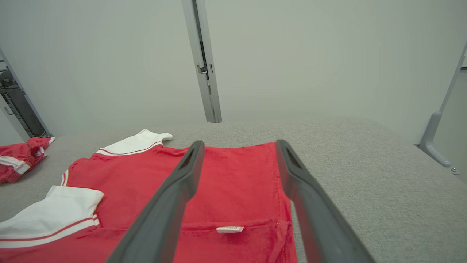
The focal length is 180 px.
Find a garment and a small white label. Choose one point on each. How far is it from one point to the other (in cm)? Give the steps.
Garment: pixel (240, 199), depth: about 27.0 cm
Small white label: pixel (226, 229), depth: about 20.3 cm
Offset in the image plane: about 2.1 cm
Depth offset = 27.0 - 20.3 = 6.7 cm
Straight-line distance = sqrt(offset in the image plane^2 + depth offset^2) = sqrt(2.1^2 + 6.7^2) = 7.0 cm
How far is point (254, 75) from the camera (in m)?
0.75
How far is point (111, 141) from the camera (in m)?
0.50
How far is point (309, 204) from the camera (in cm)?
6.9
